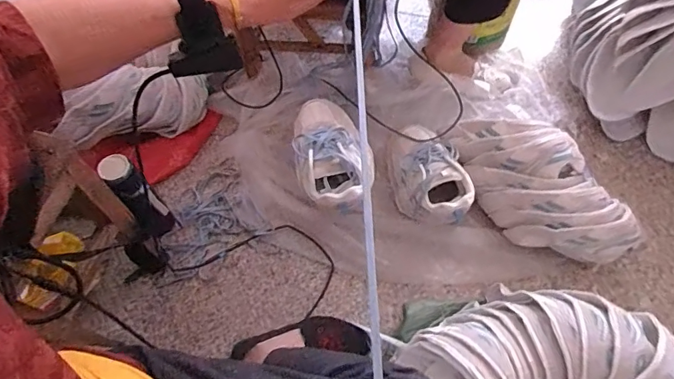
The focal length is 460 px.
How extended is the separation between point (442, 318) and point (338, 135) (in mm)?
385

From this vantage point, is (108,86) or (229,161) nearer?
(108,86)

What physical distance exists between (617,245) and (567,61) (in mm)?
551

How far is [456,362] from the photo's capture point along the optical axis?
0.74m

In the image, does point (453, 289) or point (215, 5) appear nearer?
point (215, 5)

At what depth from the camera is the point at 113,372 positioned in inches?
16.24

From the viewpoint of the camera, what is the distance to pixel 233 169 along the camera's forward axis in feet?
3.34

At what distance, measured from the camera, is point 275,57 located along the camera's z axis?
111.5 centimetres

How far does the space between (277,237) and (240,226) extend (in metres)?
0.08

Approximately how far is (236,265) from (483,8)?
2.481ft

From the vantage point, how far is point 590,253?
0.87 meters

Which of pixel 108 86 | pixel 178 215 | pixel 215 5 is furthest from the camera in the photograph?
pixel 178 215

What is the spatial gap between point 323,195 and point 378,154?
270mm

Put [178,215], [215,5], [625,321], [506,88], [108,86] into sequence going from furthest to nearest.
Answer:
[506,88], [178,215], [108,86], [625,321], [215,5]

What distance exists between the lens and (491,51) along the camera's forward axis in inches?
44.89

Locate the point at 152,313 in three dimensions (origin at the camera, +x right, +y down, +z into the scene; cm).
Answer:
(-35.9, 24.1, 88.2)

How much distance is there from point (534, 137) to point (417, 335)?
0.44m

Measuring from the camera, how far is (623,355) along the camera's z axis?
70.4 cm

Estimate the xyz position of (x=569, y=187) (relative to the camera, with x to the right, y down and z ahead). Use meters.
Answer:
(0.436, -0.003, 0.863)

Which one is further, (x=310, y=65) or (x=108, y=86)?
(x=310, y=65)

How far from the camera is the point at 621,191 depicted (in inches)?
40.67

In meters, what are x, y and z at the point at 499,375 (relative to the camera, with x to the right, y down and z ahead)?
(0.251, 0.287, 0.707)

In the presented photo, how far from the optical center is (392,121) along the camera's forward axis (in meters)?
1.10
